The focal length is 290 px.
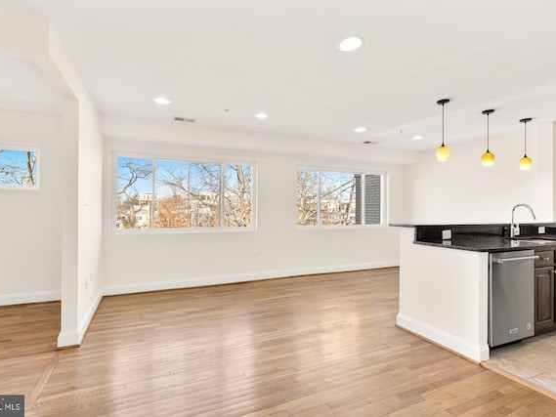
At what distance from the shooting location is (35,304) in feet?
13.0

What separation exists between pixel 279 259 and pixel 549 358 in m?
3.90

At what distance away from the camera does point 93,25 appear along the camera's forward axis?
2.10 metres

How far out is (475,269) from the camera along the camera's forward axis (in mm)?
2680

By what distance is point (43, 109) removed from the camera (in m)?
3.84

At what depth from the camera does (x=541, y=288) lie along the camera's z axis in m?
3.08

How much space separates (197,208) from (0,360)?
125 inches

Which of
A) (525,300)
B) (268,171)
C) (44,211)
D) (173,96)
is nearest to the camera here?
(525,300)

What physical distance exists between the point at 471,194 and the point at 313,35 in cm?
516

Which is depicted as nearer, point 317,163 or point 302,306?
point 302,306

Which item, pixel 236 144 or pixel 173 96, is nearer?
pixel 173 96

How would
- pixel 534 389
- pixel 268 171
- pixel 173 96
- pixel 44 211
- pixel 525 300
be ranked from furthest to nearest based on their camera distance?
pixel 268 171 → pixel 44 211 → pixel 173 96 → pixel 525 300 → pixel 534 389

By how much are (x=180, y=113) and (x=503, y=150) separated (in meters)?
5.57

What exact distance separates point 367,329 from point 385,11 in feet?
9.86

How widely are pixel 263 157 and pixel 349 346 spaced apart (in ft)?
12.1

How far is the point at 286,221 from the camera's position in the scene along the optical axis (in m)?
5.81

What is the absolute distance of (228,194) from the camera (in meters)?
5.42

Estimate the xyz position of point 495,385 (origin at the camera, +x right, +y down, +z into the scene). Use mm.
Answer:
(1665, 1354, 2280)

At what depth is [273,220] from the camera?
18.6ft

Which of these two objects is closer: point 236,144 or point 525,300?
point 525,300

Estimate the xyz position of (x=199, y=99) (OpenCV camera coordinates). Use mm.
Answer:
(-970, -1353, 3579)

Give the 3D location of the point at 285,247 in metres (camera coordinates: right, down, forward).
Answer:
(0.15, 0.78, 5.80)

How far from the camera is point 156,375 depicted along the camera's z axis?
232 centimetres
